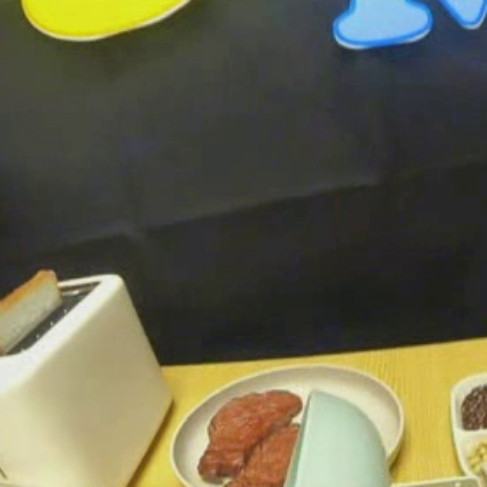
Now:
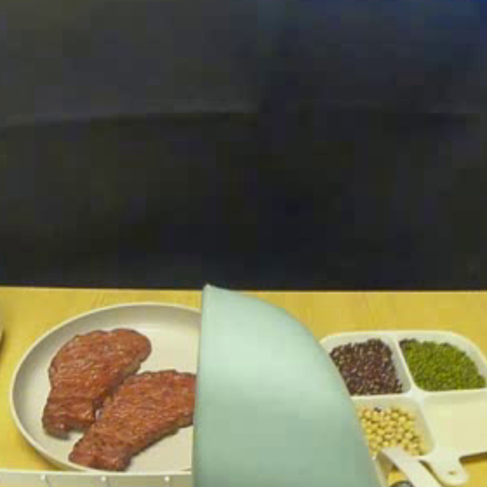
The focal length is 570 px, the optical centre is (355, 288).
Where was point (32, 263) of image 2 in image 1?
[196, 345]
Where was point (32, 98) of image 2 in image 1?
[175, 194]
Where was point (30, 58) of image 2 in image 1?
[165, 159]
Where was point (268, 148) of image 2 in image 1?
[401, 210]
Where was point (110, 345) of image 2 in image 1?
[264, 404]
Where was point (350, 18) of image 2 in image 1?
[443, 75]
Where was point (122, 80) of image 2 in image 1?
[253, 168]
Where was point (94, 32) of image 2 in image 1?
[216, 129]
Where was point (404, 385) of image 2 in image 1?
out of view
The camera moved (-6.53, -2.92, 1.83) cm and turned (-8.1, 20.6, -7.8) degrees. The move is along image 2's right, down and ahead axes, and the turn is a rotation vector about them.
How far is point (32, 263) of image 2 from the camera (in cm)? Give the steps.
Same point in image 1: (196, 345)
Lens distortion: too large to triangulate
Depth ≈ 59.5 cm
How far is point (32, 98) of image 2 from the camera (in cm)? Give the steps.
Same point in image 1: (175, 194)
Lens distortion: too large to triangulate
Depth ≈ 49.6 cm
